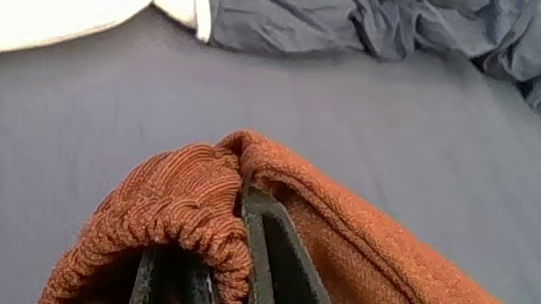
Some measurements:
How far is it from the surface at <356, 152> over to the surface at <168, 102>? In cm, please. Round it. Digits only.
20

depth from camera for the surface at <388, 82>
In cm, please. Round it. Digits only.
80

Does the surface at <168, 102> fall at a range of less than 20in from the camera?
no

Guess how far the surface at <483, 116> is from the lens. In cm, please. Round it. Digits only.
85

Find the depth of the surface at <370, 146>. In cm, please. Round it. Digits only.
71

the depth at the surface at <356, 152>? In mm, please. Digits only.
692

